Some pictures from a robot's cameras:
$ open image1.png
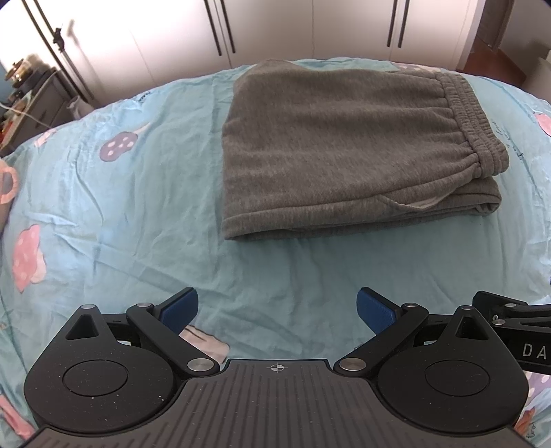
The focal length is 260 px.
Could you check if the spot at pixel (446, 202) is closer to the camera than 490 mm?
yes
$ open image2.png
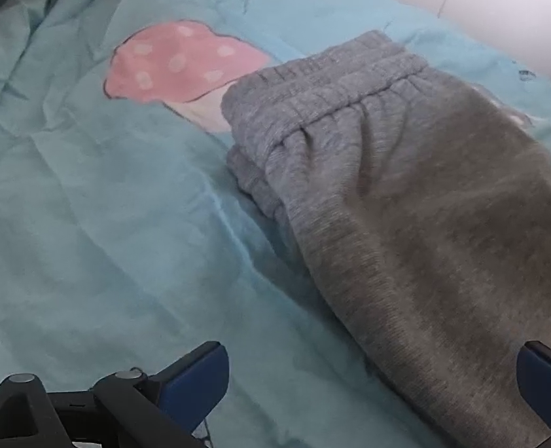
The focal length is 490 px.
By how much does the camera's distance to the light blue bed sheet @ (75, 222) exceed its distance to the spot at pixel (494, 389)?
53 mm
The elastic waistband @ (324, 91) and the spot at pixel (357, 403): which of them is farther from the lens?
the elastic waistband @ (324, 91)
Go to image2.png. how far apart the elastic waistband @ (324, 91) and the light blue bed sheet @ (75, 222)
156 mm
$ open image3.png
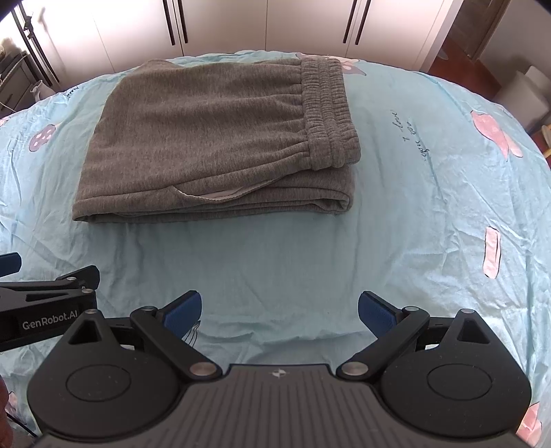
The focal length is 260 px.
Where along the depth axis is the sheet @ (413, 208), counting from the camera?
283 mm
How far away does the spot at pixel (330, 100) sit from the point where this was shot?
241 mm
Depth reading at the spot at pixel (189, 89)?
263 mm
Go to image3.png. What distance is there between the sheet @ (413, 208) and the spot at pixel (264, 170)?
190 mm
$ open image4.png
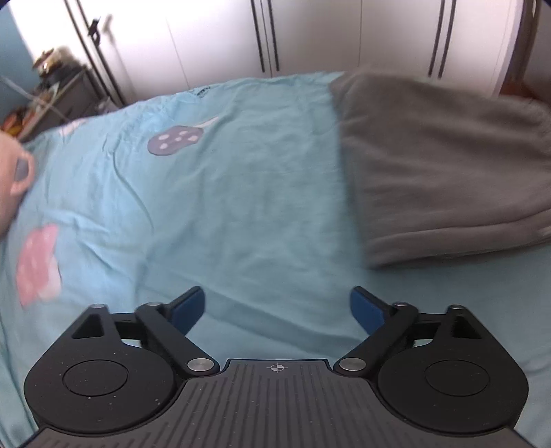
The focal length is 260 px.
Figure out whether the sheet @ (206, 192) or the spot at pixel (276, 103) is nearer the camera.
the sheet @ (206, 192)
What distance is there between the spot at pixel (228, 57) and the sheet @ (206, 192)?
1062 mm
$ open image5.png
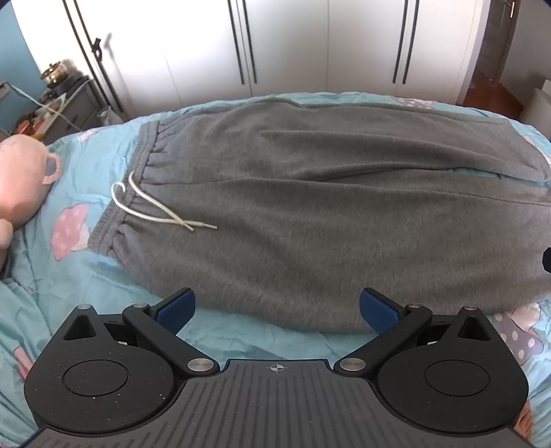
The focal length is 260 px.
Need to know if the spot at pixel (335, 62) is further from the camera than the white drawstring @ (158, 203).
yes
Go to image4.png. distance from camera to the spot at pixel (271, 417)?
44 mm
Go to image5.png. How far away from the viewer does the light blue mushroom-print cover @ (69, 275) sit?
355 mm
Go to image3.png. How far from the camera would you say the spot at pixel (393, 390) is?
46 mm
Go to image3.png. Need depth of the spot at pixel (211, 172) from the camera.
218 mm
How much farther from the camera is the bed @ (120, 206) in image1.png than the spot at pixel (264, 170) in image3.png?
136 mm
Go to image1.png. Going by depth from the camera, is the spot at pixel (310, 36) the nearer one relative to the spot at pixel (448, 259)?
no
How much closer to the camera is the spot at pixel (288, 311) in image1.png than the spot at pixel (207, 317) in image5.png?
51 mm
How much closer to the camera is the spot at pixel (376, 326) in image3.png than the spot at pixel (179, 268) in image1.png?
199 mm
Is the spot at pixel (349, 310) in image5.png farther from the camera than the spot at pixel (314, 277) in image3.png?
yes
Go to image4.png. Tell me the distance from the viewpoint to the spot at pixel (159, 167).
338 mm
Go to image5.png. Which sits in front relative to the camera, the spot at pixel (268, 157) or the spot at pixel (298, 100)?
the spot at pixel (268, 157)
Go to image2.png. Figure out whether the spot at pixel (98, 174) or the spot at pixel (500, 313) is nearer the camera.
the spot at pixel (500, 313)
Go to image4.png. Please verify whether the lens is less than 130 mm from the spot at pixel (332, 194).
no
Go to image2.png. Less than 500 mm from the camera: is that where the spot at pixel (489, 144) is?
yes
